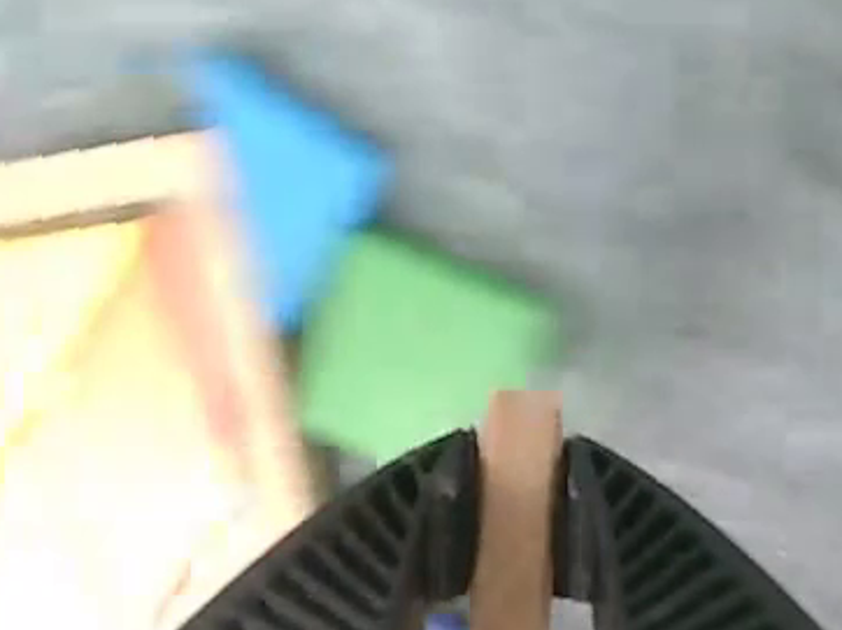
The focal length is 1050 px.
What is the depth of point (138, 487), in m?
0.18
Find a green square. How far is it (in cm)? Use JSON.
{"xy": [415, 333], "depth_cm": 17.6}
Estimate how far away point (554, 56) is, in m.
0.17
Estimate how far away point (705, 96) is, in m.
0.17
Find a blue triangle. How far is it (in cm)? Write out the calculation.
Position in the image: (312, 180)
Edges: (239, 191), (372, 143)
Span in pixels = sqrt((372 - 239)**2 + (191 - 143)**2) = 141 px
Physical span ~ 2.3 cm
Distance = focal length * physical span / span in pixels = 1050 * 2.3 / 141 = 17.1 cm
